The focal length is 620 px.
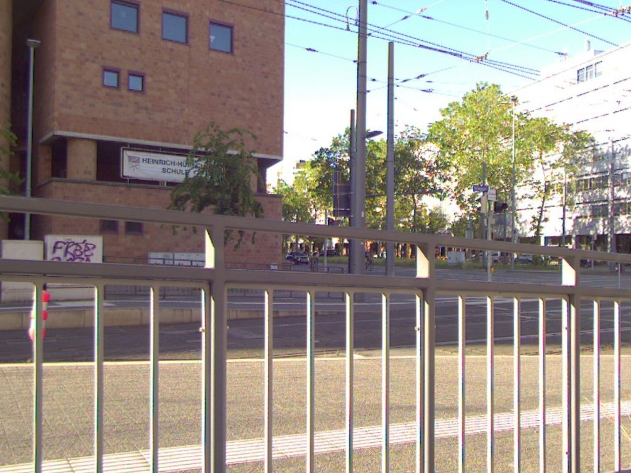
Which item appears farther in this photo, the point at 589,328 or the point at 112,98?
the point at 112,98

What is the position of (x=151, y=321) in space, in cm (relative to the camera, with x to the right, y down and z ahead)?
(-301, 149, 1131)

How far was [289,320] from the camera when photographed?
11635mm

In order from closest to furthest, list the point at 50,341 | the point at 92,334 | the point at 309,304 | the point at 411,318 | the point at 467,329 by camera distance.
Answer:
the point at 50,341 < the point at 92,334 < the point at 467,329 < the point at 411,318 < the point at 309,304

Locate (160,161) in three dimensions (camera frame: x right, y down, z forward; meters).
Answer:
(-7.75, -3.59, 30.82)

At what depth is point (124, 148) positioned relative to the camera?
29828mm

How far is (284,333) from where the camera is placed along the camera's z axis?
32.4 feet

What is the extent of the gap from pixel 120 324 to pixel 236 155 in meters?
17.2

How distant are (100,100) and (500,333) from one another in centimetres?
2400

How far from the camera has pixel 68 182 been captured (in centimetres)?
2813

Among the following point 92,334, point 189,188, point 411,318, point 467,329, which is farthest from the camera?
point 189,188

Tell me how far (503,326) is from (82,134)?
23.5m

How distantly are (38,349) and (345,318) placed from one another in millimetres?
5786

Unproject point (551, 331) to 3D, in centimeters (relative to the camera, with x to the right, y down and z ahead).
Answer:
(393, 153, 1038)

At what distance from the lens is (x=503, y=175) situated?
6374 cm

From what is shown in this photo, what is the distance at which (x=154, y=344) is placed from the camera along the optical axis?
849 centimetres

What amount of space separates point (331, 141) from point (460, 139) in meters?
14.3

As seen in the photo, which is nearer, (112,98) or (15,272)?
(15,272)

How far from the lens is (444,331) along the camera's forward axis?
1040 cm

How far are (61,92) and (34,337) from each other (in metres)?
21.6

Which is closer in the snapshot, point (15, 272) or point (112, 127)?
point (15, 272)

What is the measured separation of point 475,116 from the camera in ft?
222

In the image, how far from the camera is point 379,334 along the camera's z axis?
9866 millimetres
